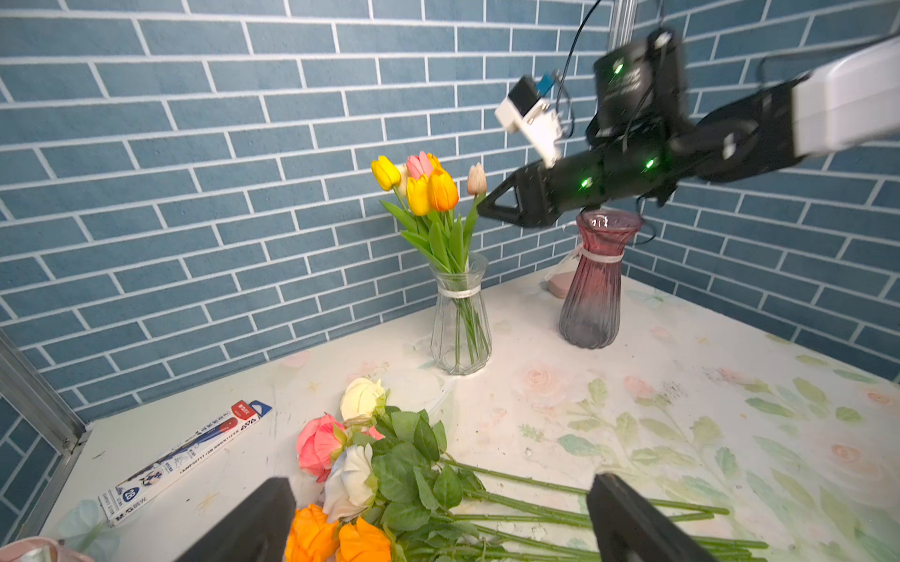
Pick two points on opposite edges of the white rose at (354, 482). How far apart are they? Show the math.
True span ≈ 4.8 cm
Edge pixels: (325, 484), (373, 482)
Apparent span = √((373 − 325)² + (484 − 482)²) = 48 px
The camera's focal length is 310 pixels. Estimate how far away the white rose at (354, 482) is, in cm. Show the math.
Depth = focal length × true span ÷ apparent span = 310 × 4.8 ÷ 48 = 31.0 cm
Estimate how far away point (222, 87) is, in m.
0.445
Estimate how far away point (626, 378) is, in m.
0.511
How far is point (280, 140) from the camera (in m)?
0.502
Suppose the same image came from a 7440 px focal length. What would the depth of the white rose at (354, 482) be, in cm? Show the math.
Depth = focal length × true span ÷ apparent span = 7440 × 4.8 ÷ 48 = 744.0 cm
